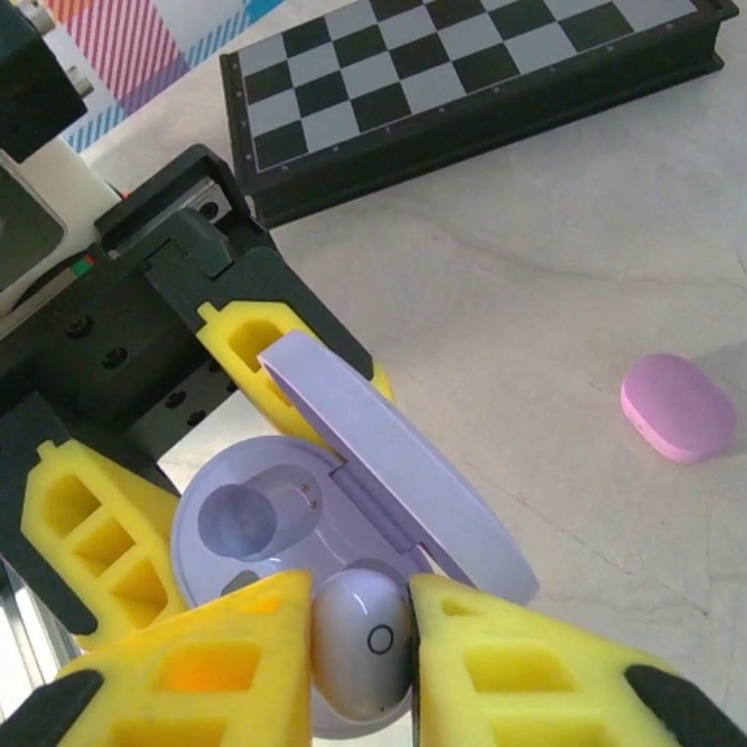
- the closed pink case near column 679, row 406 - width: 6.0 cm
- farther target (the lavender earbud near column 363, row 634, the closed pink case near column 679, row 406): The closed pink case
